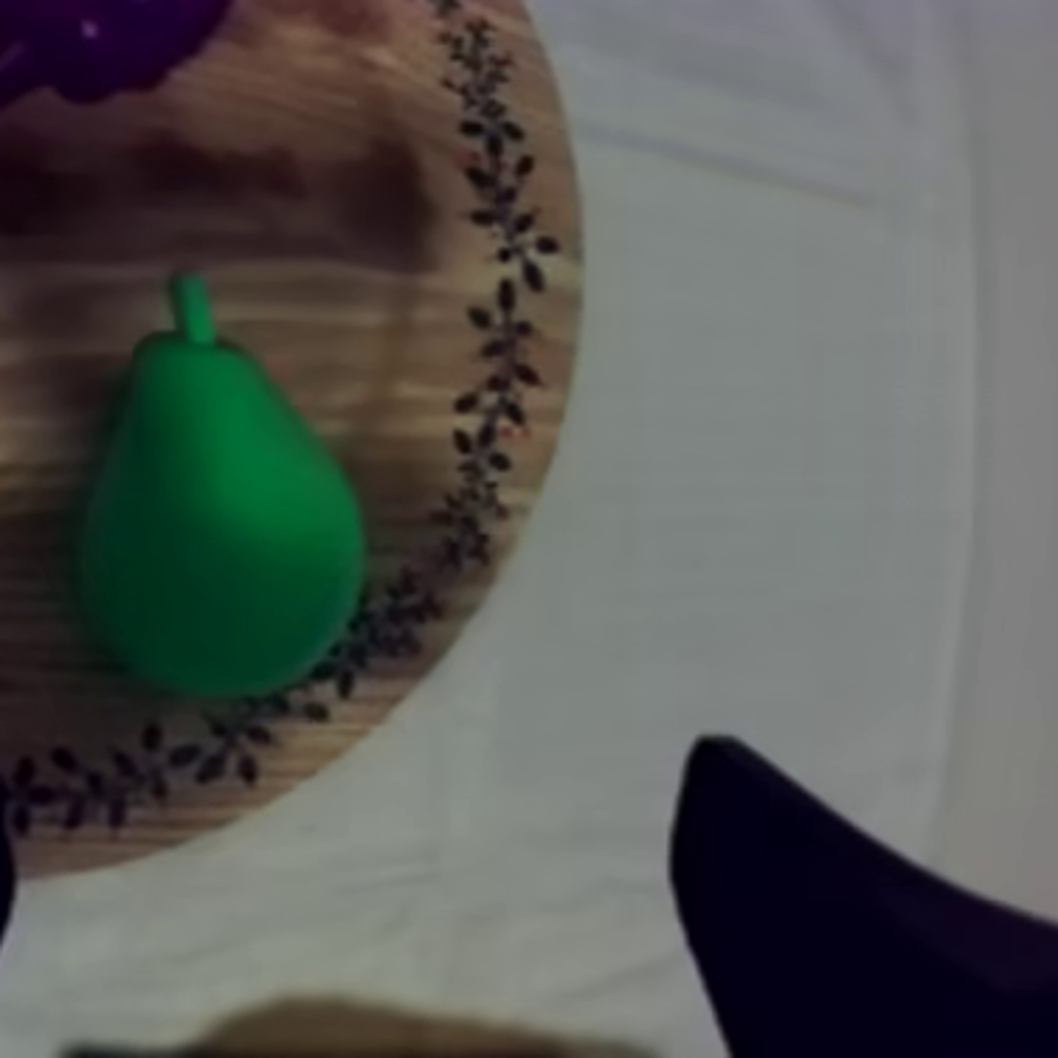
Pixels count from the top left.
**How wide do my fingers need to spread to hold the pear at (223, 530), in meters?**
Close to 0.056 meters.

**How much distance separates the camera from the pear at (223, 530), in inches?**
The pear at (223, 530) sits about 8.3 inches away.

